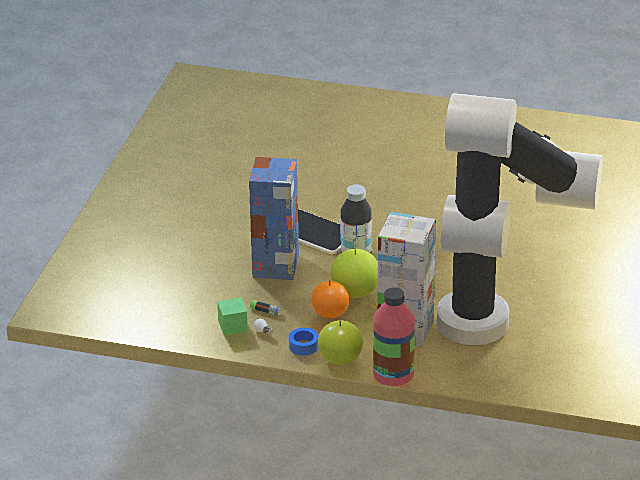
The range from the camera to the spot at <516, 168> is 3.49 metres.
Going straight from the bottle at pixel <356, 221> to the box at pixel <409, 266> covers 0.24 metres.
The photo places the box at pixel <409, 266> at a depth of 3.49 metres.
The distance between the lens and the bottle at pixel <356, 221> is 3.70 metres.
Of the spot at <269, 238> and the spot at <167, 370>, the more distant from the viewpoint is the spot at <167, 370>.
